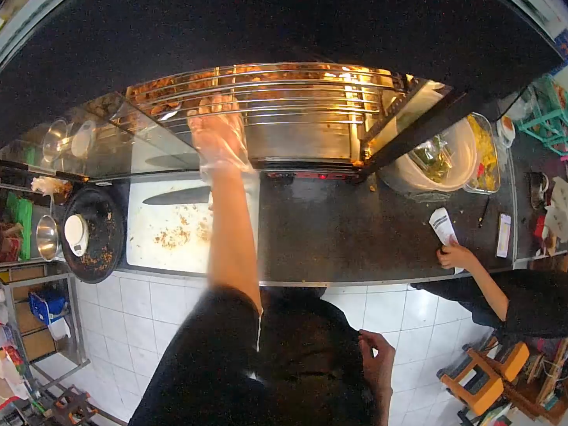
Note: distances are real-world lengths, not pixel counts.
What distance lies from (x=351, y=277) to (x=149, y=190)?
2.217 ft

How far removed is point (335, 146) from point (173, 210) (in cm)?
49.4

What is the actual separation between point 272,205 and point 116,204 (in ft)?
1.754

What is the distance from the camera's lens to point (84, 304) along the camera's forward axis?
1416mm

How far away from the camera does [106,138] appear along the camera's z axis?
616 mm

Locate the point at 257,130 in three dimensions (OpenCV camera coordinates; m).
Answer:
(-0.065, -0.212, 0.589)

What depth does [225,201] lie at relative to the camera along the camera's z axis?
1.224ft

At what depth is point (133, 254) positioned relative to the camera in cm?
66.0

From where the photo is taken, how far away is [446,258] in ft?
2.010

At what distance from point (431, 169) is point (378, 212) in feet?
0.662

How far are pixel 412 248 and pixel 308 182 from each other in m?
0.378

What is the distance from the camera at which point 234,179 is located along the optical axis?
15.20 inches

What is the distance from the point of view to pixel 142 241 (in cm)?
66.5

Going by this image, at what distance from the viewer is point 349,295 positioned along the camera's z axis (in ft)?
4.521

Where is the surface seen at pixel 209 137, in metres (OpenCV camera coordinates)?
(-0.128, -0.133, 0.390)

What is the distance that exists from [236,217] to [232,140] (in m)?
0.137

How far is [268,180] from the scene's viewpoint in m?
0.676

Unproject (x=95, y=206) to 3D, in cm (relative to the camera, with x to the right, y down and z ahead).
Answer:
(-66.9, -3.1, 66.0)
